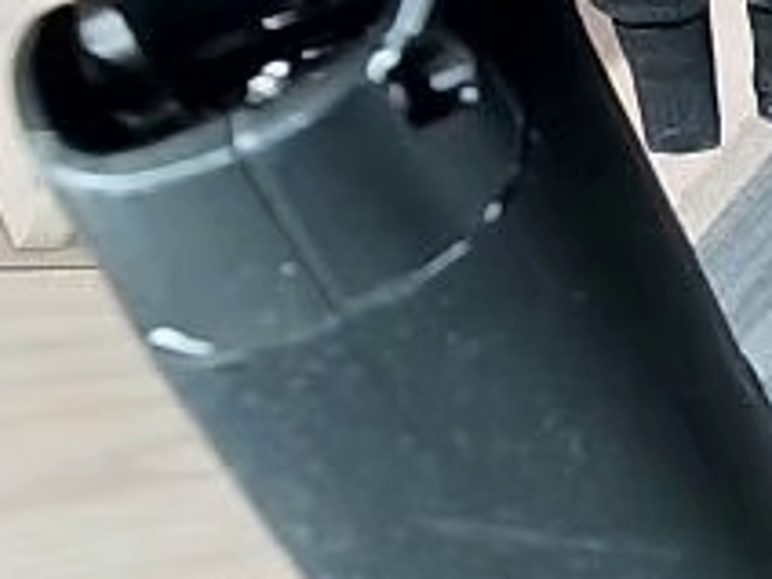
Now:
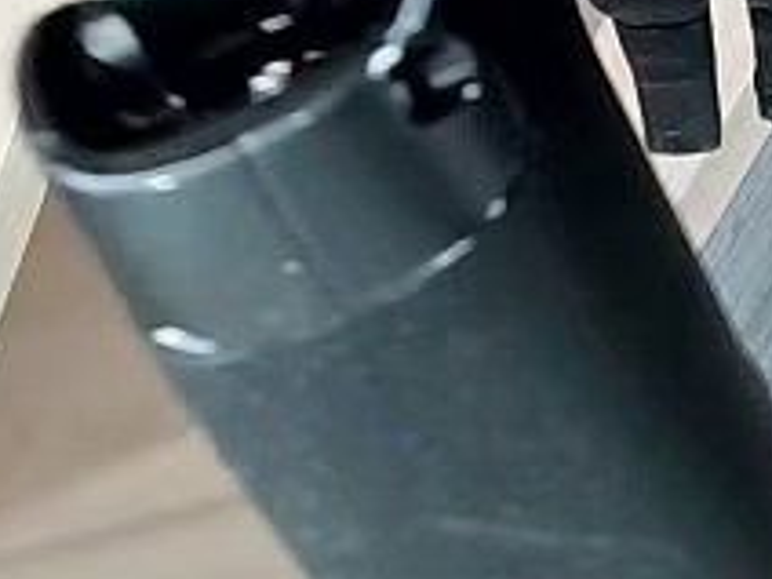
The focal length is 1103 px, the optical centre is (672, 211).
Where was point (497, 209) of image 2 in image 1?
on the gripper
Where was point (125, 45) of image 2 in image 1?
on the gripper
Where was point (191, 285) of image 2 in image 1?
on the gripper
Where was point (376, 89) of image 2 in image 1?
on the gripper
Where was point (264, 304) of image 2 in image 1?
on the gripper
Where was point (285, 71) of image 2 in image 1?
on the gripper
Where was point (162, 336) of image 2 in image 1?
on the gripper
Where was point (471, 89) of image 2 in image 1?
on the gripper
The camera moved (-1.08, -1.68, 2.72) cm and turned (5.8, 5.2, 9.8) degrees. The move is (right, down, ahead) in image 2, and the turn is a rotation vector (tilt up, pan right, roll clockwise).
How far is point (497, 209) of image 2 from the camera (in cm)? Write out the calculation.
Match in image 1: it moves with the camera, so can't triangulate
Depth by eye: about 5.8 cm
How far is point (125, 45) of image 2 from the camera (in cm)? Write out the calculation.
Match in image 1: it moves with the camera, so can't triangulate
Depth by eye: about 5.9 cm
